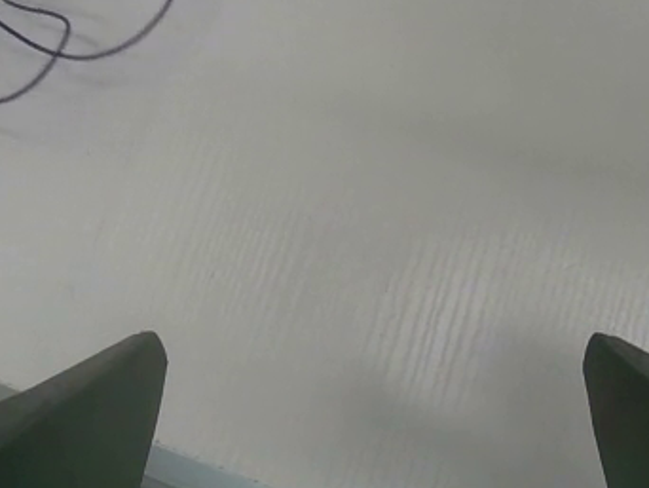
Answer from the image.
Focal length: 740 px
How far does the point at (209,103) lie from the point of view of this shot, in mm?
320 millimeters

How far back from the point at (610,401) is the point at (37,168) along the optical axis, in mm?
205 millimeters

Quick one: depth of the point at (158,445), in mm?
304 millimeters

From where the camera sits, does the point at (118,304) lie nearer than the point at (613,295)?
No

